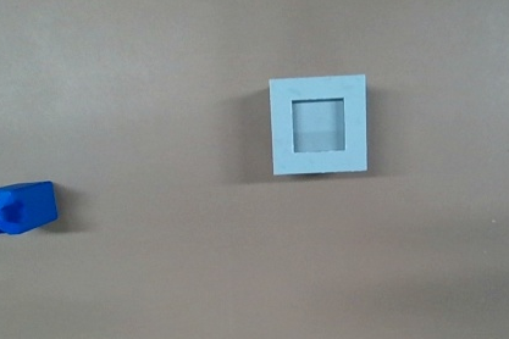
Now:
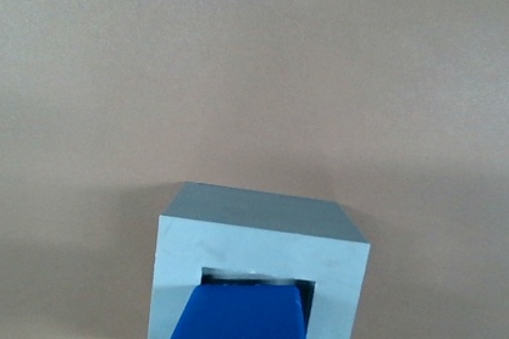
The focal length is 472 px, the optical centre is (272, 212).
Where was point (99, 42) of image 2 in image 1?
[219, 24]
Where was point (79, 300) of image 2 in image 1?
[227, 163]
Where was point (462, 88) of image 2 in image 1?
[405, 7]
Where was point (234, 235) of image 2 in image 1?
[303, 82]
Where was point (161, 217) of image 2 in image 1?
[270, 80]
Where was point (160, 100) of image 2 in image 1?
[253, 47]
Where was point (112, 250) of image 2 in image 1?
[240, 131]
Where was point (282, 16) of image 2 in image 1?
out of view
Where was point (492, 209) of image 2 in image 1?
[439, 68]
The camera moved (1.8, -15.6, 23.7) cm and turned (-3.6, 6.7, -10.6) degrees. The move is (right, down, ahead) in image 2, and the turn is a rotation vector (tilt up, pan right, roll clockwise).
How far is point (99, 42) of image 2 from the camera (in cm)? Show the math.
In image 1: (219, 24)
Lens distortion: small
Without the rotation = (219, 24) rotated by (3.6, -6.7, 10.6) degrees = (200, -27)
Shift in x = 200 − 99 = 101 px
Pixels from centre = 200 − 272 = -72 px
Depth = (focal length × move right − pixels from centre × move ahead) ÷ shift = (472 × 1.8 − (-72) × 23.7) ÷ 101 = (849.6 − (-1706.4)) ÷ 101 = 2556 ÷ 101 = 25.3 cm
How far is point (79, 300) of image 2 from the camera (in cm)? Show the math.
In image 1: (227, 163)
Lens distortion: small
Without the rotation = (227, 163) rotated by (3.6, -6.7, 10.6) degrees = (183, 119)
Shift in y = 119 − 300 = -181 px
Pixels from centre = 119 − 212 = -93 px
Depth = (focal length × move down − pixels from centre × move ahead) ÷ shift = (472 × (-15.6) − (-93) × 23.7) ÷ (-181) = (-7363.2 − (-2204.1)) ÷ (-181) = -5159.1 ÷ (-181) = 28.5 cm
